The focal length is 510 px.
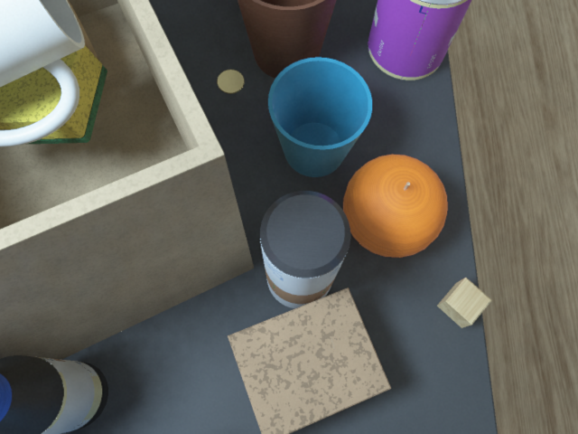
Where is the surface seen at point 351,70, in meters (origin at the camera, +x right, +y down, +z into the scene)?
(0.048, -0.112, 0.389)

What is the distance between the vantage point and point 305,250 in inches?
11.41

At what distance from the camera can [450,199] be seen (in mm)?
443

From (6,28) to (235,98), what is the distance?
22.5 cm

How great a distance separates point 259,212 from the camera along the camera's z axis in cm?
43.8

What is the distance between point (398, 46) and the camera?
435 mm

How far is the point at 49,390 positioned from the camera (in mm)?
299

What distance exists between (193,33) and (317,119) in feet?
0.494

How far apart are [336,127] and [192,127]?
0.252 m

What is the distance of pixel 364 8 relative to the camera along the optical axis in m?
0.505

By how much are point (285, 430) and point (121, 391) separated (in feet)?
0.450

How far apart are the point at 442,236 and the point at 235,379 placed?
0.208 meters

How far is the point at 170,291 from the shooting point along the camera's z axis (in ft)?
1.207

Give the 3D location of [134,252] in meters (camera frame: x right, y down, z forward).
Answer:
(-0.080, 0.018, 0.268)

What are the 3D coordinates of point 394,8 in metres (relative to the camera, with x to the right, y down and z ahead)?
(0.084, -0.167, 0.405)

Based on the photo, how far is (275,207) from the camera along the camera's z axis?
29.8 centimetres

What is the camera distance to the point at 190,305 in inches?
16.28
